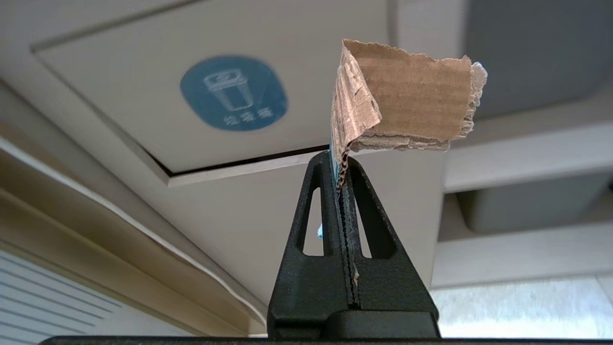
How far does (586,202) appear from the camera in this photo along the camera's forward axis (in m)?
0.640

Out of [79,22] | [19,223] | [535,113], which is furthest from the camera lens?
[535,113]

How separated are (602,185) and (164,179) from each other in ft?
2.551

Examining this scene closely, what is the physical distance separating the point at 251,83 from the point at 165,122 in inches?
4.35

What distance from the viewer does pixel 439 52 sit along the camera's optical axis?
259mm

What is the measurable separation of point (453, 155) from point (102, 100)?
44.9 cm

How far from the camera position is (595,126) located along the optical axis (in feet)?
1.403

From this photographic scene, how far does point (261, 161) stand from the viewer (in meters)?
0.388

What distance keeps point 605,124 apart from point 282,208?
18.37 inches

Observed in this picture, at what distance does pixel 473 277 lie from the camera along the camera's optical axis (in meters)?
0.714

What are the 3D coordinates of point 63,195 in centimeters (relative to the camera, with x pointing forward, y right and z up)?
(35.5, -27.9, -2.1)

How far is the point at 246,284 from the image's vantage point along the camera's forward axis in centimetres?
70.3

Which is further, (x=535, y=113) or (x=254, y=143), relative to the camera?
(x=535, y=113)

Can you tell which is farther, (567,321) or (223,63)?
(567,321)

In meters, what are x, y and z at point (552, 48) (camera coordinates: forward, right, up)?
(0.380, 0.305, 0.159)

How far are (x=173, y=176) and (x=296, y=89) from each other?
0.722ft

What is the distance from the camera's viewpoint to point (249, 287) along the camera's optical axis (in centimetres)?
72.0

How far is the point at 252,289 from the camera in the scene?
725 mm

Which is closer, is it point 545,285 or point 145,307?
point 145,307

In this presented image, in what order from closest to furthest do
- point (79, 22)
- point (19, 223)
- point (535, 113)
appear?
1. point (79, 22)
2. point (19, 223)
3. point (535, 113)

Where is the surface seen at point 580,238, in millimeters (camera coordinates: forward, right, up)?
(703, 629, -141)

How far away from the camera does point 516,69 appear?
403 mm

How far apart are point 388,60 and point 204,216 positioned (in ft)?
1.345
